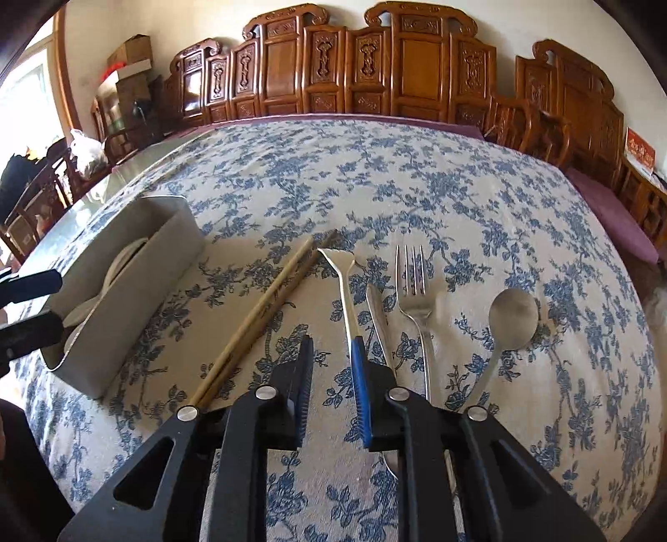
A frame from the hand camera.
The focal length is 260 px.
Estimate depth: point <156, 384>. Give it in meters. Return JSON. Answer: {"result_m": 0.146}
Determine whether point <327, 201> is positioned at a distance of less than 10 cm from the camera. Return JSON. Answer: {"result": false}
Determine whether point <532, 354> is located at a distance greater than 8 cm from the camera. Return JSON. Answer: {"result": true}
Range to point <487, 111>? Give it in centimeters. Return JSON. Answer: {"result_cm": 79.4}
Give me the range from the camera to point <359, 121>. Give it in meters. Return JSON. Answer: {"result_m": 0.511}
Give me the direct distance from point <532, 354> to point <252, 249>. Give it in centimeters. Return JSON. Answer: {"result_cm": 25.5}
